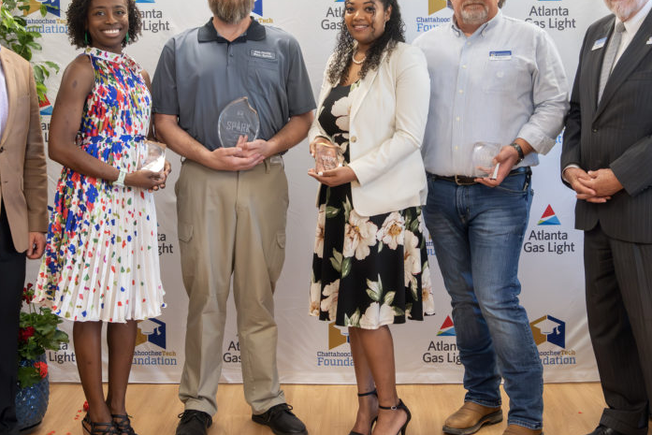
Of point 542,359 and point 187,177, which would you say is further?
point 542,359

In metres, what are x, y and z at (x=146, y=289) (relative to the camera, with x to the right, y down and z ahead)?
(-0.66, 0.26, 3.12)

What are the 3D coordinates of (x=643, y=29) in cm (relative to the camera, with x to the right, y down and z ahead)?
(108, -64, 293)

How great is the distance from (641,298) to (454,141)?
86cm

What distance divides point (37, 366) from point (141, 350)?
2.46ft

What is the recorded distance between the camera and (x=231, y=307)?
4.16 meters

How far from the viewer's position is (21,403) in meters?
3.41

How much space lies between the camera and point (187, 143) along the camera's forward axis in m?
3.27

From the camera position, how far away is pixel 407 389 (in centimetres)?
403

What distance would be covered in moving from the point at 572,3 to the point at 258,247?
186 centimetres

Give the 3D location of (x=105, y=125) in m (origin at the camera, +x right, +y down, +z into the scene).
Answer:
(-0.79, -0.33, 3.05)

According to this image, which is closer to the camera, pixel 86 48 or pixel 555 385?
pixel 86 48

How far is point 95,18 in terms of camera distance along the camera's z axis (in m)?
3.02

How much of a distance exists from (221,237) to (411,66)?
3.26ft

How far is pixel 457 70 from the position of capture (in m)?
3.20

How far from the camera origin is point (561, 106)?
10.4 ft

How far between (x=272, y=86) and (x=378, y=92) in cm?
50

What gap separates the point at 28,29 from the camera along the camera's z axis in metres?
3.64

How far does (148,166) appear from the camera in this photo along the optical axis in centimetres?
311

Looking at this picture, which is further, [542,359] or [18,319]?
[542,359]

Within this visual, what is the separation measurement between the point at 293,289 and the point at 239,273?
0.74 metres
